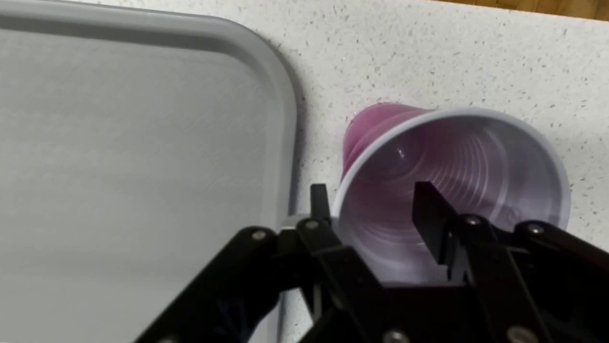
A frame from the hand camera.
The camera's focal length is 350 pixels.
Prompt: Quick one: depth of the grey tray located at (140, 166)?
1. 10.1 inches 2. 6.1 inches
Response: 1. 10.1 inches

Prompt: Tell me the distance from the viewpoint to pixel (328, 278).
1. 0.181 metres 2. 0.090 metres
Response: 2. 0.090 metres

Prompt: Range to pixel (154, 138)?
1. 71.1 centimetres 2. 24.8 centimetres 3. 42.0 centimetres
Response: 2. 24.8 centimetres

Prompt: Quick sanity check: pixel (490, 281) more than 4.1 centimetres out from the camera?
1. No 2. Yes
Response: 2. Yes

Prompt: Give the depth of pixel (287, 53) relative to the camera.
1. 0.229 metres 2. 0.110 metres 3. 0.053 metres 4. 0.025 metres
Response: 1. 0.229 metres

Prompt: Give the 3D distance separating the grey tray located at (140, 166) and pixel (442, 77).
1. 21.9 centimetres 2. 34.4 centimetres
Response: 1. 21.9 centimetres

